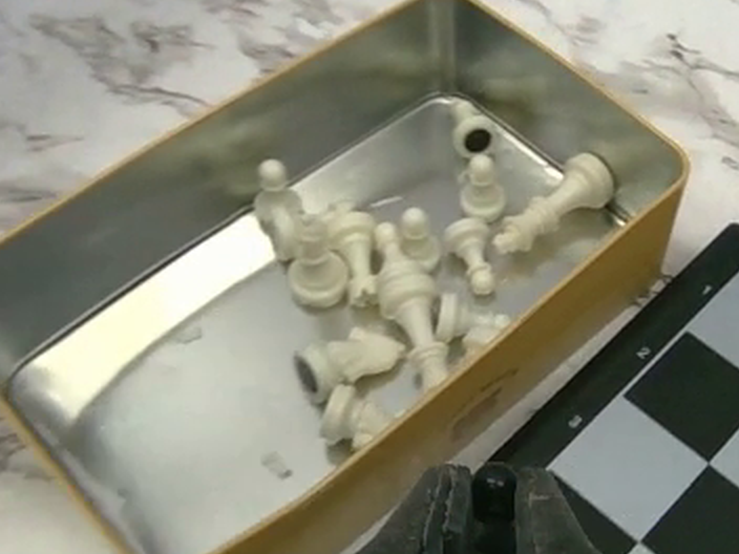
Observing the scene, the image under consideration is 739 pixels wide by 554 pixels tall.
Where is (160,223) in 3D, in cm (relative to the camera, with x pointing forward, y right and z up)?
(30.4, -6.4, 1.6)

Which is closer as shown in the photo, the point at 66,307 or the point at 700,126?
the point at 66,307

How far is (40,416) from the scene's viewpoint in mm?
289

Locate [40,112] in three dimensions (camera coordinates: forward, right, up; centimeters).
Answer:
(37.1, -11.9, 6.0)

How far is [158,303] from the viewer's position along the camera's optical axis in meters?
0.309

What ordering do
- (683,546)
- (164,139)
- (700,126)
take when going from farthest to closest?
(700,126)
(164,139)
(683,546)

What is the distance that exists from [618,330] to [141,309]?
15.2cm

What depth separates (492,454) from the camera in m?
0.263

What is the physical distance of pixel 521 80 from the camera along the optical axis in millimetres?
315

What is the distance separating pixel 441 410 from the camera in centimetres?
23.5

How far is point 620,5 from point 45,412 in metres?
0.270

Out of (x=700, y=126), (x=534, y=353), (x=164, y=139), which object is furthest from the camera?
(x=700, y=126)

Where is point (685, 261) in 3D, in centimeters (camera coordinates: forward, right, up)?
(30.2, 10.8, 0.6)

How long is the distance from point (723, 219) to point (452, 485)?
21.5 centimetres

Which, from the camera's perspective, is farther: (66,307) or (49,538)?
(66,307)

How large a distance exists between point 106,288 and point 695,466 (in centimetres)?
19.0

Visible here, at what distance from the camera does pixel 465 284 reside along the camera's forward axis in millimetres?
301

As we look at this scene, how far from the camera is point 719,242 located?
0.286 metres

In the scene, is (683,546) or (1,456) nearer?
(683,546)

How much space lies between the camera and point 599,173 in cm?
30.2

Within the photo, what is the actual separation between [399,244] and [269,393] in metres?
0.062

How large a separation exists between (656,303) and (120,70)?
228mm

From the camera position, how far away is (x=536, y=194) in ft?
1.047
